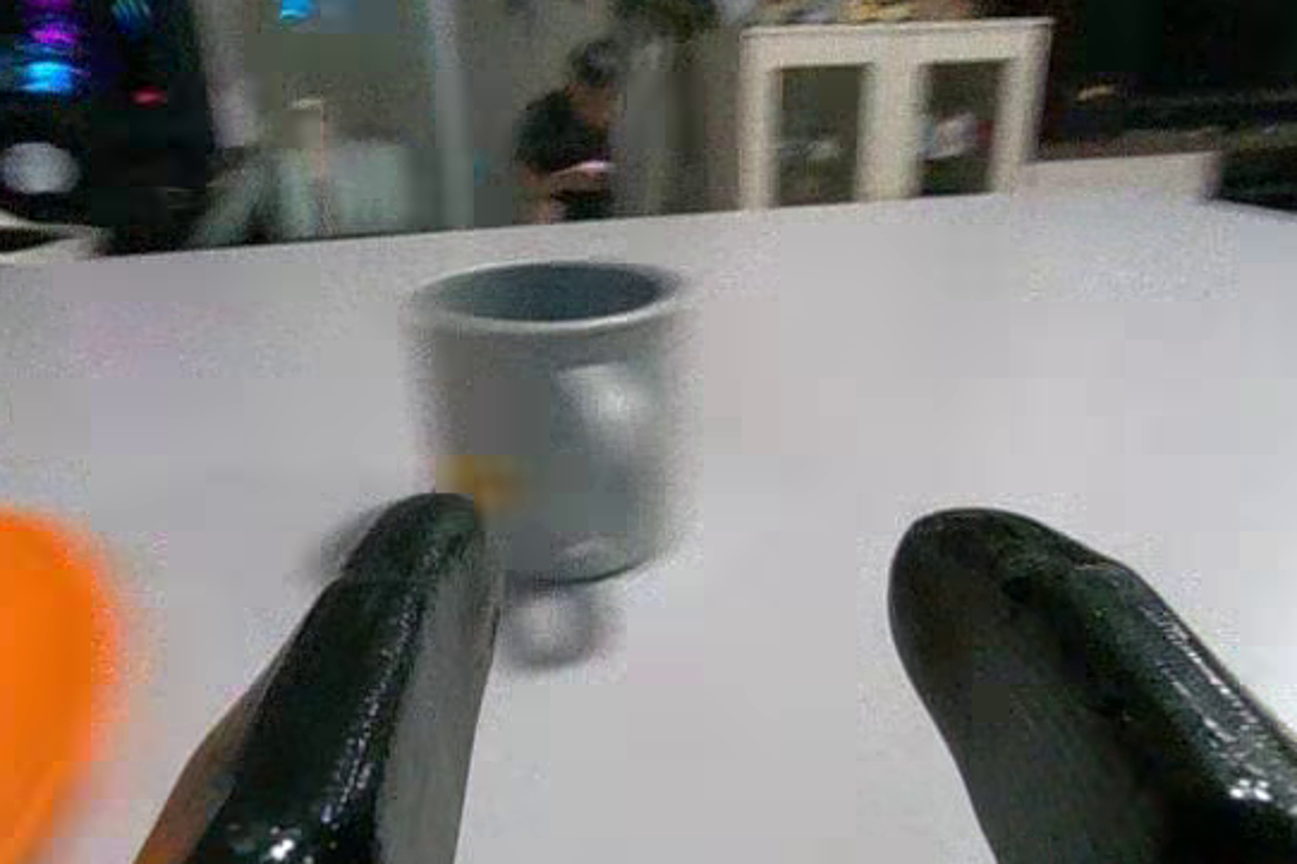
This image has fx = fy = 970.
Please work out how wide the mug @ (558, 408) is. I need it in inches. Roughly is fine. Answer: 3
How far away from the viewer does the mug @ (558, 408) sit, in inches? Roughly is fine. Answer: 11
